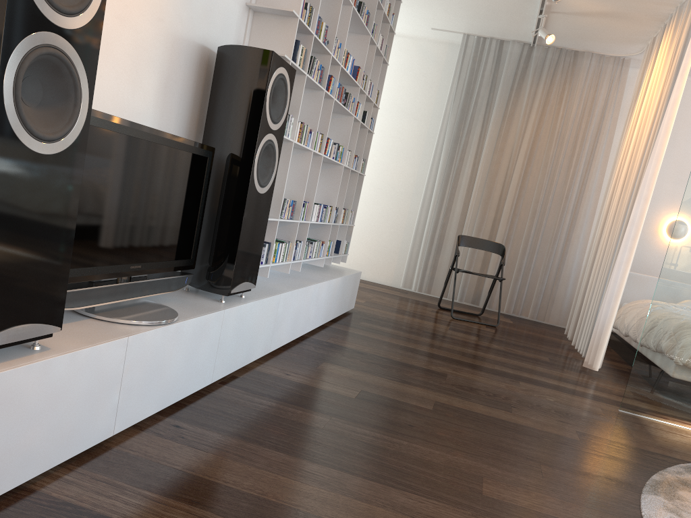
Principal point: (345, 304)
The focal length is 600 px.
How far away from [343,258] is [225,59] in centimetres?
253

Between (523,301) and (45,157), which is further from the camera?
(523,301)

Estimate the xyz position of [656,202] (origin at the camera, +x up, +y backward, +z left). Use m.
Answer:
(1.07, -6.24, -3.26)

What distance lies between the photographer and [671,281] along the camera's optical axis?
3.30 meters

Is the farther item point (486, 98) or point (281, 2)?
point (486, 98)

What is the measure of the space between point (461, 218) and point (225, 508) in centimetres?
530

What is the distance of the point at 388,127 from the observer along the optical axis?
681cm

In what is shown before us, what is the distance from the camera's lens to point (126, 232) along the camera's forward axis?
1.86m

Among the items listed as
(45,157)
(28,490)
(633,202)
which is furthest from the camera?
(633,202)

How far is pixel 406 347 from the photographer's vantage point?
3.92m

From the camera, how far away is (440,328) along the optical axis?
4.91m

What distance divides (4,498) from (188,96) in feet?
5.33

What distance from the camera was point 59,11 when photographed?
122 centimetres

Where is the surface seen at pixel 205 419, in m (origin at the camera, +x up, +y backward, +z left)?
(-0.40, -2.08, 0.49)

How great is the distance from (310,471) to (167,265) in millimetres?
895

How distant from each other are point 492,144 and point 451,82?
2.53ft

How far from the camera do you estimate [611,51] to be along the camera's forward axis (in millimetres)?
5799

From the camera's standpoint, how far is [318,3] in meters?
2.87

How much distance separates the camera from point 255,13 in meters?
2.71

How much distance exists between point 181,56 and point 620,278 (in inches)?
127

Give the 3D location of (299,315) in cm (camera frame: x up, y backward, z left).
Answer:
(-7, -336, 26)

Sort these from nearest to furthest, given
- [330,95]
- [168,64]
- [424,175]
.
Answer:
[168,64]
[330,95]
[424,175]

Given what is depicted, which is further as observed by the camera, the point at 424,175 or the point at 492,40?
the point at 424,175
